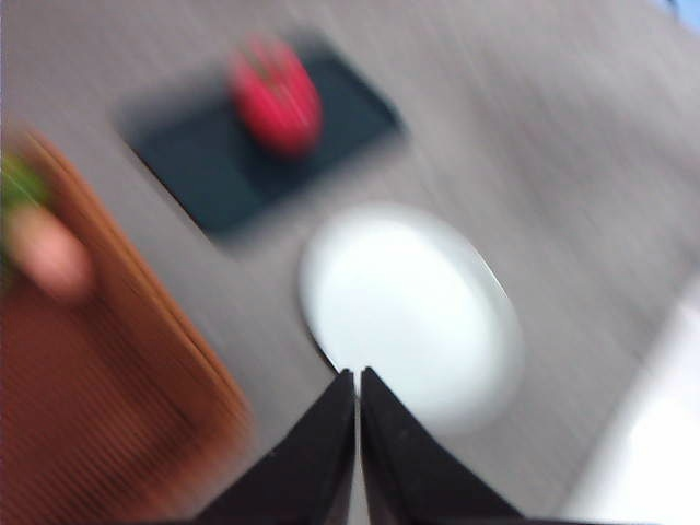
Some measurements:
depth to the tray at (x=219, y=165) - 50cm
real distance the plate at (x=410, y=318) to the tomato at (x=276, y=95) - 26cm
the surface at (x=147, y=306) depth value - 36cm
the surface at (x=486, y=335) depth value - 46cm
foreground pick, the surface at (x=82, y=418) vs the tomato at (x=276, y=95) - the surface at (x=82, y=418)
the surface at (x=244, y=31) depth - 61cm
the plate at (x=410, y=318) depth - 46cm
depth reading for the surface at (x=252, y=225) - 47cm
